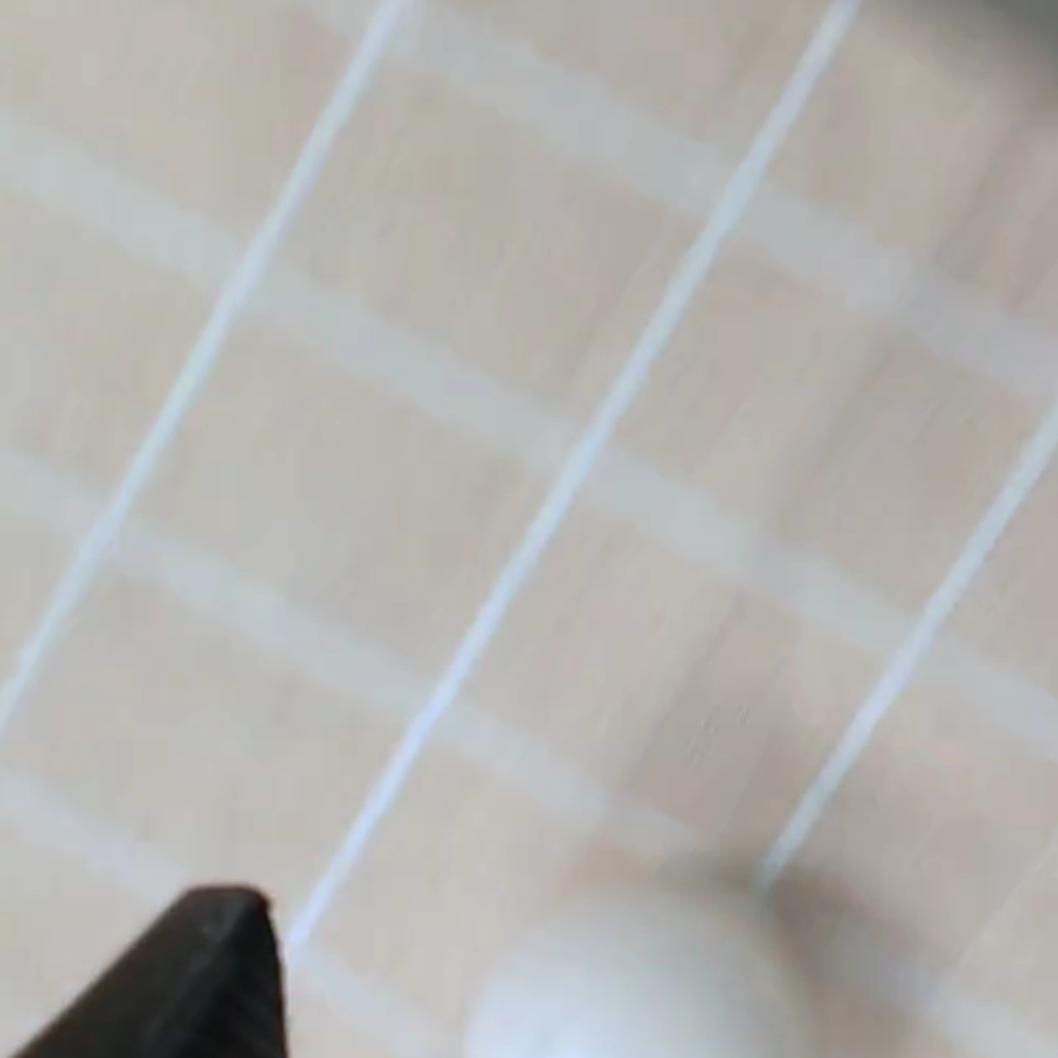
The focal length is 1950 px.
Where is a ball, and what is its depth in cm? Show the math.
Position in the image: (641, 1005)
Edge pixels: (467, 1053), (809, 1053)
Size in the image = 809 - 467 = 342 px
Real size ≈ 4.3 cm
Depth = focal length × real size / size in the image = 1950 × 4.3 / 342 = 24.5 cm
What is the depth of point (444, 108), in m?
0.245
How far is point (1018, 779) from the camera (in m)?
0.245
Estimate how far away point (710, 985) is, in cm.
24.9
